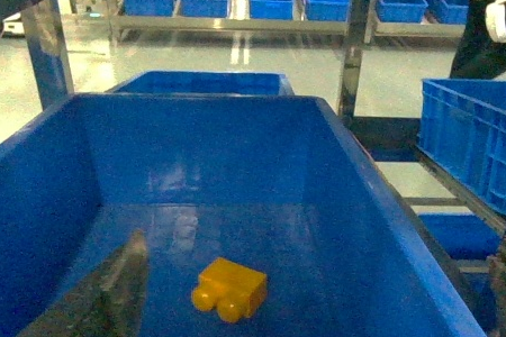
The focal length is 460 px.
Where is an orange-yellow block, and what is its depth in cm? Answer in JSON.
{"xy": [231, 289], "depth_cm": 46.5}
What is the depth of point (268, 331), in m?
0.456
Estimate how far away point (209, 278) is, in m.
0.481
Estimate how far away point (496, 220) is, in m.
0.768
